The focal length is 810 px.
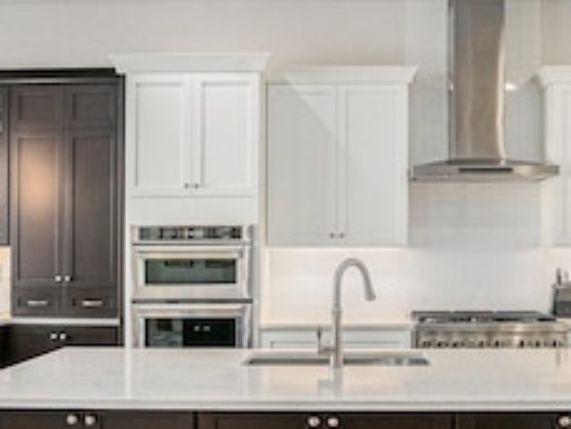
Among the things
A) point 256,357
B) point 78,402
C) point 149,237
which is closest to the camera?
point 78,402

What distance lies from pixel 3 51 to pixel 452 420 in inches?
178

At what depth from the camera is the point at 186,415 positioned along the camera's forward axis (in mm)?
2802

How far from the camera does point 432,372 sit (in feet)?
10.1

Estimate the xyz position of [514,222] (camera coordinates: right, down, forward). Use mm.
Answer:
(1616, 56, 5655)

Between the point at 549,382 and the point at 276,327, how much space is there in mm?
2547

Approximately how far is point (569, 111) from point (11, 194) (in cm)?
376

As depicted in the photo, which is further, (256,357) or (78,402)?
(256,357)

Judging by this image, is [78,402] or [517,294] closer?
[78,402]

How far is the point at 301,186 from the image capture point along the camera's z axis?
540 cm

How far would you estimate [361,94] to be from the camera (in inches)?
212

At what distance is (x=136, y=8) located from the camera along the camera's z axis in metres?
5.86

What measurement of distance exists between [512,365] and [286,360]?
3.13 feet

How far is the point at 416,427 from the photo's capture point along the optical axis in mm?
2753

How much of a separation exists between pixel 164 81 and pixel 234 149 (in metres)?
0.63

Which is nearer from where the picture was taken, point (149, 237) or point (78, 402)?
point (78, 402)

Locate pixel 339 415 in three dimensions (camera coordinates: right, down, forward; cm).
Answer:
(19, 69, 277)

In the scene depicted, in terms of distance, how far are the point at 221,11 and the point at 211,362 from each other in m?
3.16

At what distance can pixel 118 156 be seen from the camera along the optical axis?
17.6 ft

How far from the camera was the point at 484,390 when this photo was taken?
2674 mm

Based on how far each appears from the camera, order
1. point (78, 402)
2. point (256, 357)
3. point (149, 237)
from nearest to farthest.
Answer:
1. point (78, 402)
2. point (256, 357)
3. point (149, 237)

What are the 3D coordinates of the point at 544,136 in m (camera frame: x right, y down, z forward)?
(1.76, -0.52, 5.46)

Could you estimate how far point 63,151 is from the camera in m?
5.45
